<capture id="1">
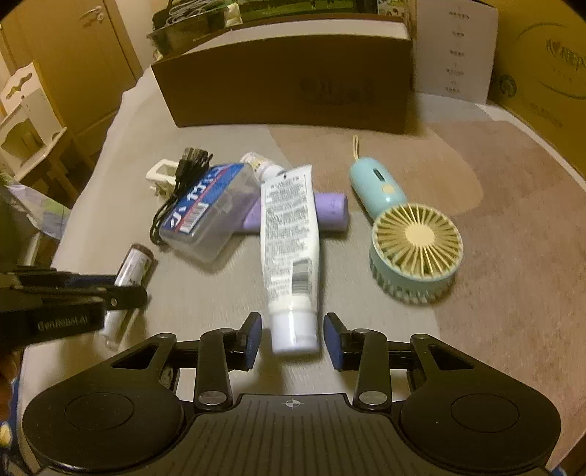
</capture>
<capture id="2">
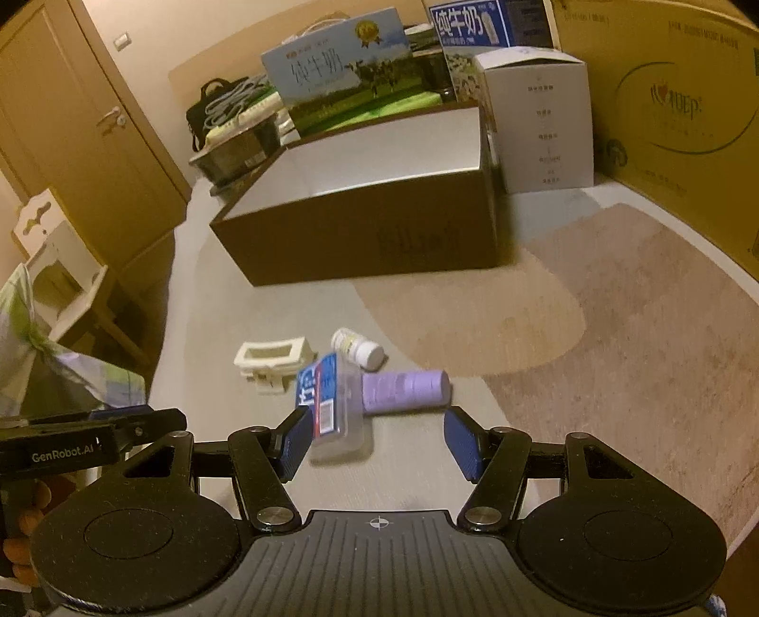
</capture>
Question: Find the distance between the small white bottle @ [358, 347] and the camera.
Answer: The camera sees the small white bottle @ [358, 347] at a depth of 12.7 inches.

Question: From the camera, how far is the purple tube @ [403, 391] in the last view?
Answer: The camera depth at the purple tube @ [403, 391] in the last view is 11.0 inches.

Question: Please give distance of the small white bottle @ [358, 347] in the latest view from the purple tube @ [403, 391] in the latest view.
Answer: The distance separating the small white bottle @ [358, 347] in the latest view and the purple tube @ [403, 391] in the latest view is roughly 2.6 inches.

